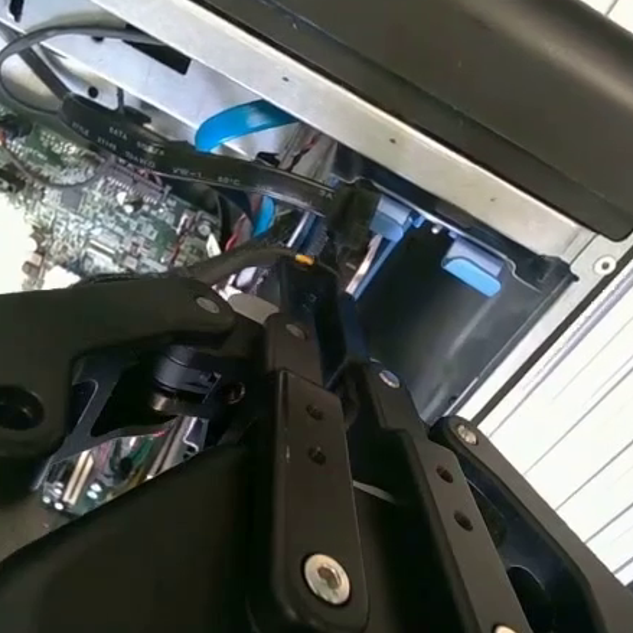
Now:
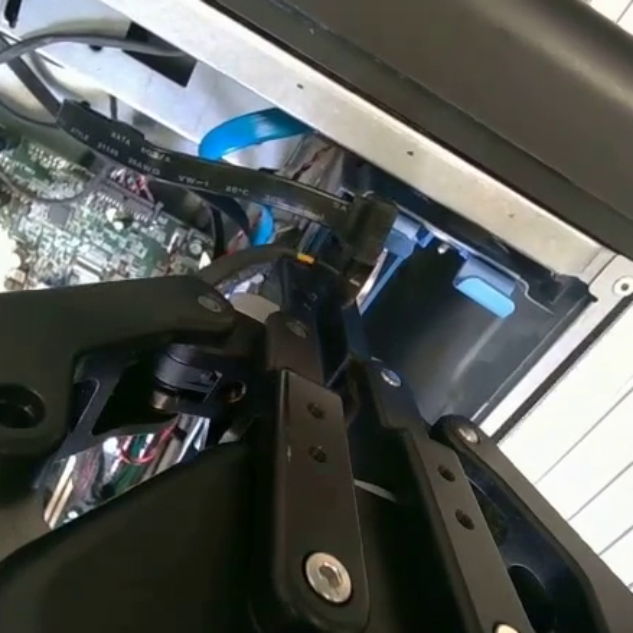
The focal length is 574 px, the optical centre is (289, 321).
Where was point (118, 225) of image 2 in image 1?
[129, 208]
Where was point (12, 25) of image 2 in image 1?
[17, 19]
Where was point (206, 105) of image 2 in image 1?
[206, 92]
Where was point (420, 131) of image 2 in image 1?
[402, 120]
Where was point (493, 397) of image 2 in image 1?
[484, 371]
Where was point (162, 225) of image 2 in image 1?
[171, 207]
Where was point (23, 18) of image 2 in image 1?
[27, 12]
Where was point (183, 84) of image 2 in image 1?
[183, 72]
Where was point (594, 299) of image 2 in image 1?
[576, 278]
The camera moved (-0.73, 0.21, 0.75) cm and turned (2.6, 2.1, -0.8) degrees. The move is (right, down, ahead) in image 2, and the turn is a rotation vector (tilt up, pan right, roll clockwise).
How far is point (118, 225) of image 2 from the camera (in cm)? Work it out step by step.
In image 1: (129, 208)
Lens distortion: small
With the camera's turn undone = (129, 208) rotated by (-2.6, -2.1, 0.8) degrees = (109, 231)
Shift in x = 109 - 118 = -9 px, too small to triangulate
Depth ≈ 30.2 cm
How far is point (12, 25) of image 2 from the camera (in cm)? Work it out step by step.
In image 1: (17, 19)
Lens distortion: small
With the camera's turn undone = (17, 19) rotated by (-2.6, -2.1, 0.8) degrees = (1, 43)
Shift in y = 43 - 25 = 18 px
Pixels from centre = 43 - 321 = -278 px
Depth = (focal length × move down - pixels from centre × move ahead) / shift = (574 × 0.21 - (-278) × 0.75) / 18 = (120.54 - (-208.5)) / 18 = 329.04 / 18 = 18.3 cm
